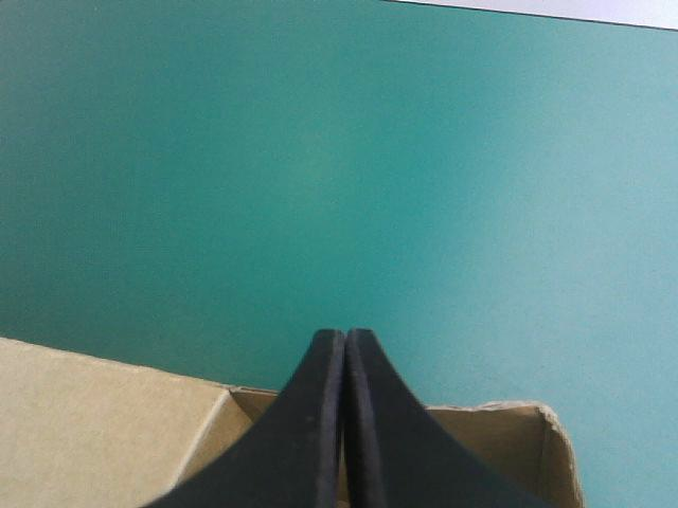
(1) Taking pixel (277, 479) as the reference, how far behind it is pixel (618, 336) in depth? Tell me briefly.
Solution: I'd say 25.0 cm.
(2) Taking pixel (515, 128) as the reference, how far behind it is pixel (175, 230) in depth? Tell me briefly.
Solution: I'd say 5.9 cm.
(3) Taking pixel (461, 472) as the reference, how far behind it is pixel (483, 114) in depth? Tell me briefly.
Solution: I'd say 33.7 cm.
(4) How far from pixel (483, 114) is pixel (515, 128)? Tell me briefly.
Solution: roughly 2.7 cm
